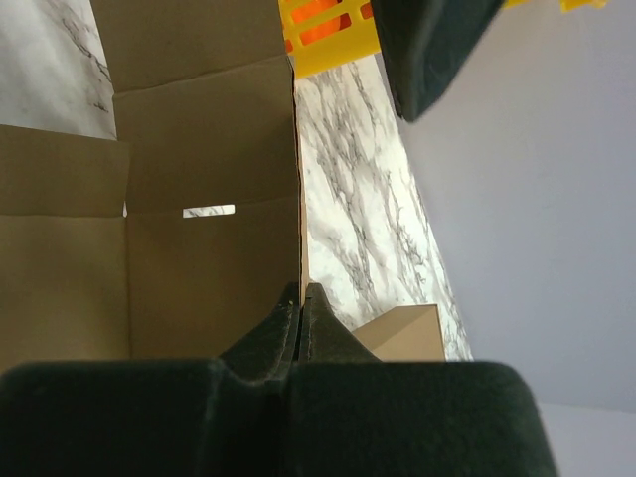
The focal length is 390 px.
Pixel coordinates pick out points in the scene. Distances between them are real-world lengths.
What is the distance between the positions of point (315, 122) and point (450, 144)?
0.25m

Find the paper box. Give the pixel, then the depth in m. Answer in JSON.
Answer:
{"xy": [199, 268], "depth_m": 0.186}

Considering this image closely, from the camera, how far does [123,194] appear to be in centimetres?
19.8

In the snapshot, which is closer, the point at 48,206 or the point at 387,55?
the point at 387,55

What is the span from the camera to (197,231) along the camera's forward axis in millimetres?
187

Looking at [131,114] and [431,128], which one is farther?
[431,128]

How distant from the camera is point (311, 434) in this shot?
0.099 feet

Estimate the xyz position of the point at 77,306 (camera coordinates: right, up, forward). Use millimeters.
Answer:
(-117, -32, 186)

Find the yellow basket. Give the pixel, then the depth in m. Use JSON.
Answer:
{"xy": [333, 50], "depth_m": 0.263}

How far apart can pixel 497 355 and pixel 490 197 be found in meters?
0.31

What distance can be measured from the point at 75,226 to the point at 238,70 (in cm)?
10.9

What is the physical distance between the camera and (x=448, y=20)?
72 mm

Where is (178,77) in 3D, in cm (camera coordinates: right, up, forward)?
(-6.6, 7.6, 18.1)

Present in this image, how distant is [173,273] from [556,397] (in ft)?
2.42

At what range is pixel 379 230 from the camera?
1.571 feet

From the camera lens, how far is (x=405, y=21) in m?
0.07

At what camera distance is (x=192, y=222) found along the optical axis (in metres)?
0.19

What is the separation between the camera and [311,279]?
1.173ft

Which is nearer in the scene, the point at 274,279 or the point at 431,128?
the point at 274,279
